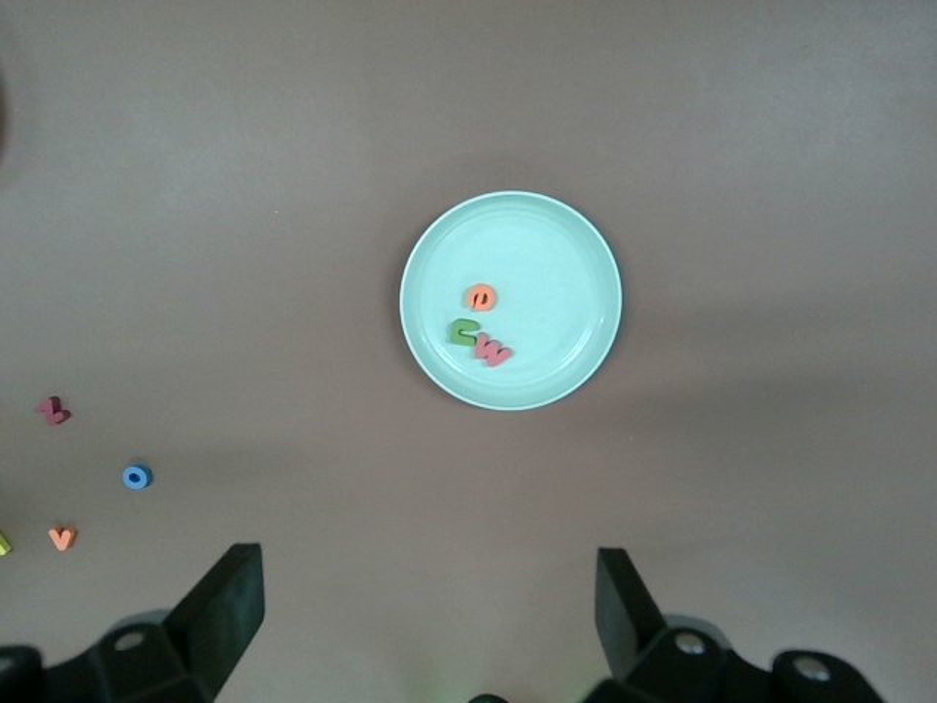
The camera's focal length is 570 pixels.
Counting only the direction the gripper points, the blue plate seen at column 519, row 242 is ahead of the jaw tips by 36.7 centimetres.
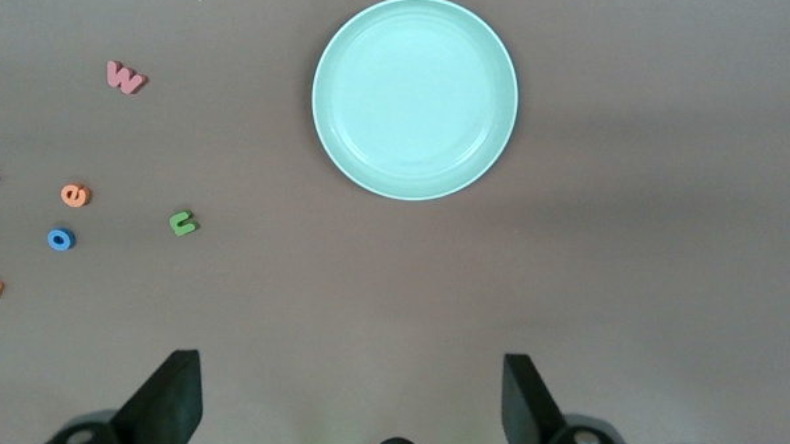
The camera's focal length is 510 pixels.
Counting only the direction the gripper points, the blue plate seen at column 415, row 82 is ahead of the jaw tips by 36.3 centimetres.
